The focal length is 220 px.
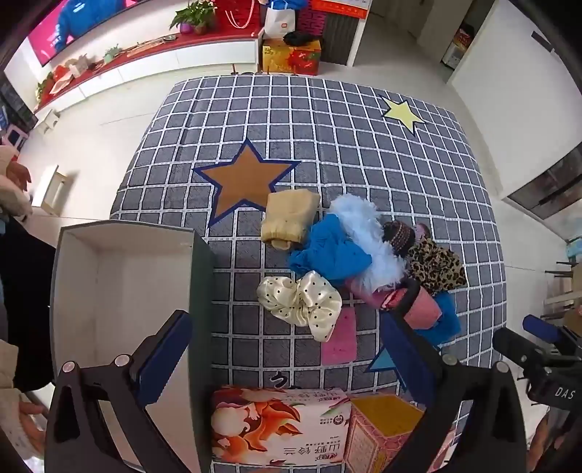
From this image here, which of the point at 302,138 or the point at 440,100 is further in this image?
the point at 440,100

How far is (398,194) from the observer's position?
0.32 meters

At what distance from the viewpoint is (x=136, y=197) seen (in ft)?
0.94

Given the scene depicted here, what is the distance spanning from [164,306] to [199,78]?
0.48 meters

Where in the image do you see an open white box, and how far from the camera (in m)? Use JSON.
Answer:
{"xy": [120, 291], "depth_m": 0.249}

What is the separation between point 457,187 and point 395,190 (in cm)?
17.0

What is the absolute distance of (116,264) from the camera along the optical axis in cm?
25.5

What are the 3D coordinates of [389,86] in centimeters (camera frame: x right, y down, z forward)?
(78.7, -122.8, 123.3)

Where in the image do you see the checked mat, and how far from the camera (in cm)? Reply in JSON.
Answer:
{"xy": [327, 146], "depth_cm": 33.9}

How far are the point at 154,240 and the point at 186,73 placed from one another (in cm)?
163.5

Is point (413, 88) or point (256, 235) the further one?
point (413, 88)

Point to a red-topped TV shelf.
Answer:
[146,54]

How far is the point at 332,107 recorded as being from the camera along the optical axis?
1.209ft

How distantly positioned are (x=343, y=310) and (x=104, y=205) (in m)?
1.20

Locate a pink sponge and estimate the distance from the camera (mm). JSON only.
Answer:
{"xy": [340, 337], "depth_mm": 245}

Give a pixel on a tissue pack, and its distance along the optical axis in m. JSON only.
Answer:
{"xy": [278, 426], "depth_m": 0.174}

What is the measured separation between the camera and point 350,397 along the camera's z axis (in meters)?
0.23

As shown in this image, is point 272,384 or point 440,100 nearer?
point 272,384

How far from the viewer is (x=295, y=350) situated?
0.846 ft

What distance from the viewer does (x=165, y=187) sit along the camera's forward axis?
11.70 inches

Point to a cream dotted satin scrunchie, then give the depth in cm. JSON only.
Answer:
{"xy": [300, 298], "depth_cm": 22.6}

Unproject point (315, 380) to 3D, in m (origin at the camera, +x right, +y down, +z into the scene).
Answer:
(0.039, 0.168, 0.248)

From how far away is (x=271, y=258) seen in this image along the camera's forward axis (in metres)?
0.29
